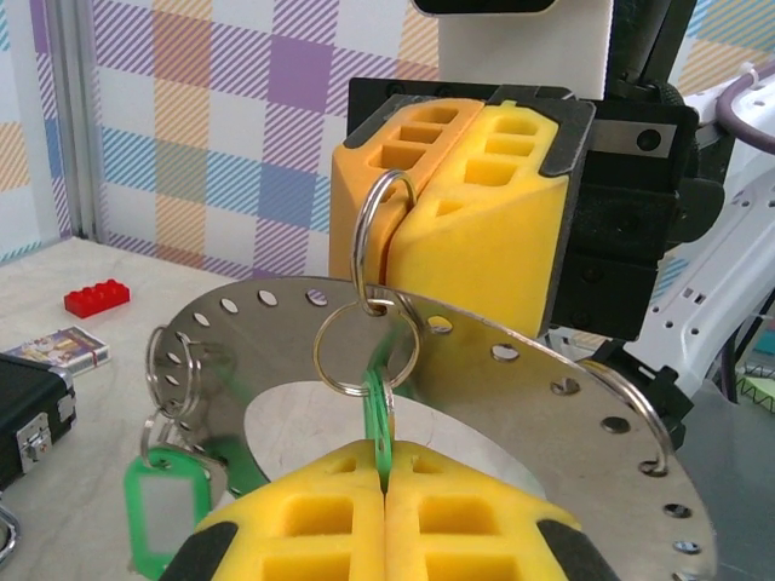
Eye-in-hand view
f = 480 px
How far are the gripper fingertips from the black case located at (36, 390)? Roughly is fine. Reply in plain English. The distance from the fingertips to the black case is 37 centimetres.
